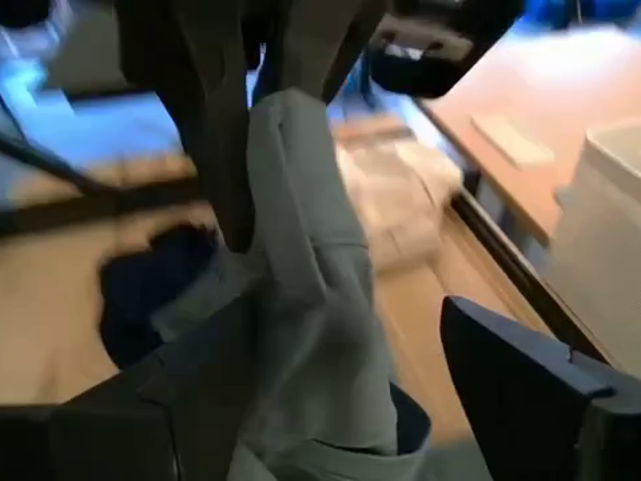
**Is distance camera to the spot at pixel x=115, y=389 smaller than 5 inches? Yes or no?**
Yes.

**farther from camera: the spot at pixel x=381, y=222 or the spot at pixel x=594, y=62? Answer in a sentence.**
The spot at pixel x=594, y=62 is further away.

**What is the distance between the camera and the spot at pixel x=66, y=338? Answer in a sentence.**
I'd estimate 21.3 inches.

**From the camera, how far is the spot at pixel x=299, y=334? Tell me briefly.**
Close to 4.0 inches.

